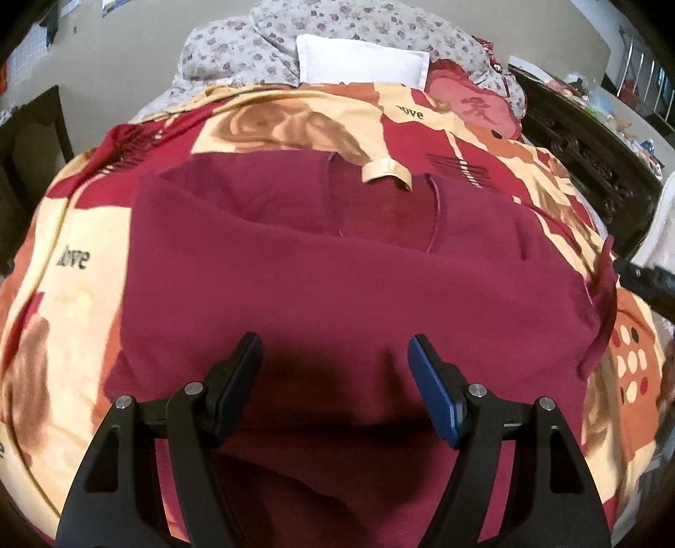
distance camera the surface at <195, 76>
55.8 cm from the camera.

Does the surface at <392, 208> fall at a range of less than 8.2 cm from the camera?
no

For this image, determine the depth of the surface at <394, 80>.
It's about 58.7 cm away.

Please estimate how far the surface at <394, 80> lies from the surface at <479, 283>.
The distance is about 72.2 cm.

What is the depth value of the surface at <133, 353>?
That's 11.0 cm.

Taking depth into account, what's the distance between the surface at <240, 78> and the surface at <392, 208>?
I get 74.4 cm.

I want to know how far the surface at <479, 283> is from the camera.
It's about 15.6 cm away.

